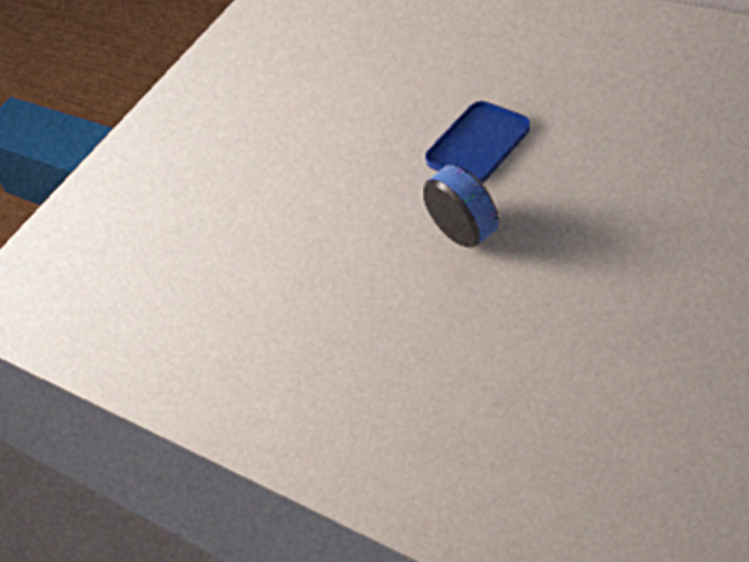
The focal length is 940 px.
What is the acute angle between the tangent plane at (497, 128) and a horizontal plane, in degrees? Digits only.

0

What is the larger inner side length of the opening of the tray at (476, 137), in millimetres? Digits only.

112

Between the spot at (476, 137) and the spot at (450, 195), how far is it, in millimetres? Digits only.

182

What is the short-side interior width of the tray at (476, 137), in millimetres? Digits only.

76

